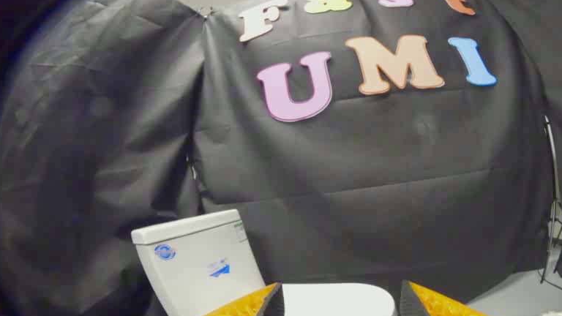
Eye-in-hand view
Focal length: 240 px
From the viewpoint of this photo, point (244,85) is 100.4 centimetres away.
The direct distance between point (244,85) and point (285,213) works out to 63.9 centimetres.
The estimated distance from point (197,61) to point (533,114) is 151.9 centimetres.
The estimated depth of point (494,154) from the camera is 60.3 centimetres.
